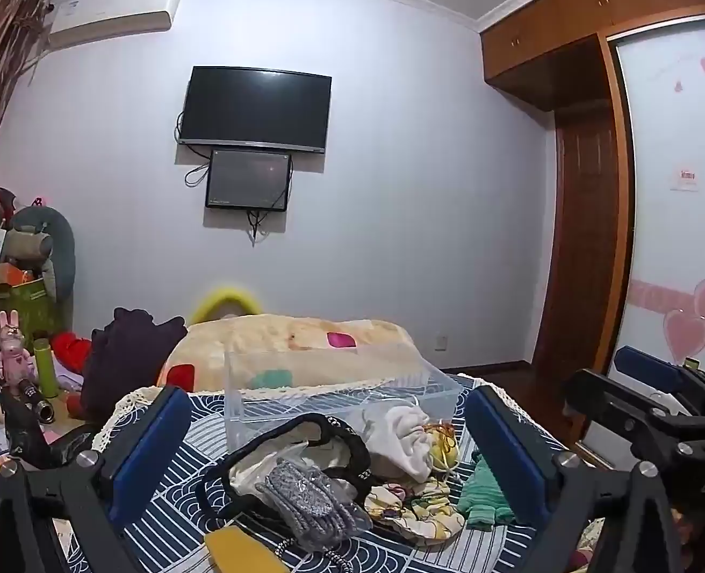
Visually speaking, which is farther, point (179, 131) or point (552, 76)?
point (552, 76)

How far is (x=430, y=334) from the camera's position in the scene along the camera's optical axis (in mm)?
1994

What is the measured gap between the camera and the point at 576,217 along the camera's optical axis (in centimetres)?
187.0

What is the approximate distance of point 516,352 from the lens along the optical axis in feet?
7.509

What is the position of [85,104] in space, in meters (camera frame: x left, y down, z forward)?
(1.394, -0.996, 1.120)

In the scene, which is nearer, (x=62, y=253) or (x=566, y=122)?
(x=62, y=253)

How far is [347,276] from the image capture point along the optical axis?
1.756 meters

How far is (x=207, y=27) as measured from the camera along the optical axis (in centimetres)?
125.4

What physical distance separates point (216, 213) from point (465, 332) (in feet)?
5.440

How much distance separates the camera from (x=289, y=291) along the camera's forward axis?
1674 millimetres

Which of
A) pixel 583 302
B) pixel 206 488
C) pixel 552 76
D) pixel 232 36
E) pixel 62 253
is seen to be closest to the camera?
pixel 206 488

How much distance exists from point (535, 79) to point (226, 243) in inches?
83.42

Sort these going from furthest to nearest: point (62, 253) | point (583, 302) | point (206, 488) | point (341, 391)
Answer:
point (583, 302) → point (62, 253) → point (341, 391) → point (206, 488)

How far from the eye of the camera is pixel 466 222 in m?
1.927

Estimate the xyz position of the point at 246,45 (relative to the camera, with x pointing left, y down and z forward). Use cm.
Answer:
(53.2, -128.8, 135.1)

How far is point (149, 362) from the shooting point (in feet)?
2.231

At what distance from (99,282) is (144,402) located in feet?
4.612

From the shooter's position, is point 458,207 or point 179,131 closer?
point 179,131

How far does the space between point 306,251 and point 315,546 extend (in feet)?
5.040

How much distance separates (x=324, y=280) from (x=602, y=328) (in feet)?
5.743

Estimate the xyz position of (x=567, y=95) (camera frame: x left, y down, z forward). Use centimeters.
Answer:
(-149.3, -130.0, 161.7)

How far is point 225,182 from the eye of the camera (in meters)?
1.408

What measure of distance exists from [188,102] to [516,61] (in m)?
1.869
